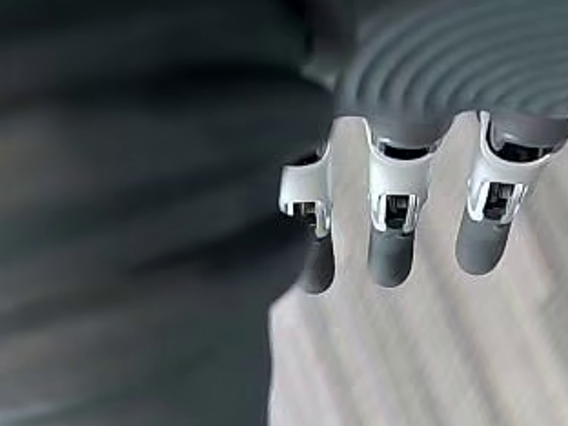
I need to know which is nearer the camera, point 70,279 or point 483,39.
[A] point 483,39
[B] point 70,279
B
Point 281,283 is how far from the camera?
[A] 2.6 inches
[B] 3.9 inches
A
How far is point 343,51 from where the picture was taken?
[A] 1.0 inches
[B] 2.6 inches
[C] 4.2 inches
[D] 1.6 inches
B
